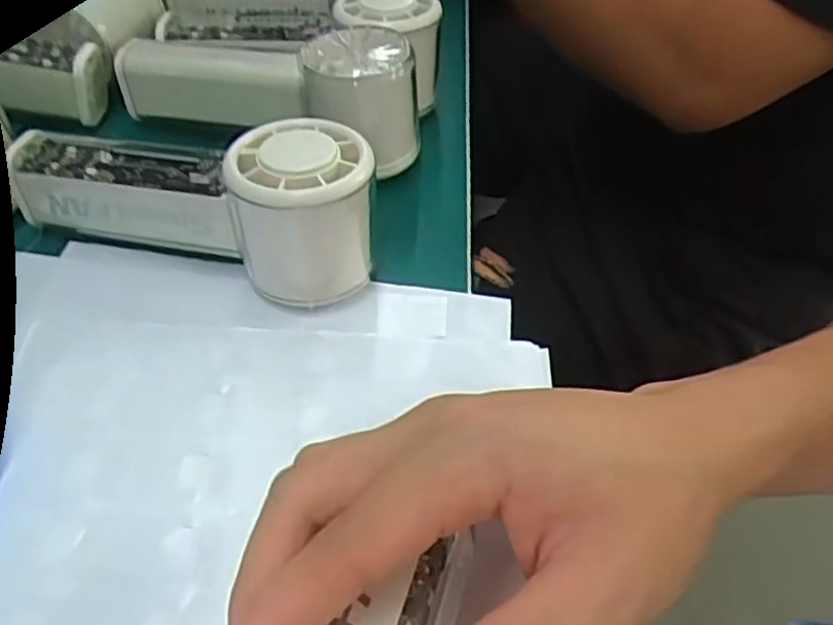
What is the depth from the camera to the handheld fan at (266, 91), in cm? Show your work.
Opposite edges: (129, 112), (415, 97)
True size across the line of sight ≈ 14.7 cm
Size in pixels = √((415 − 129)² + (112 − 97)²) = 286 px
Focal length ≈ 710 px
Distance = focal length × true size / size in pixels = 710 × 14.7 / 286 = 36.5 cm
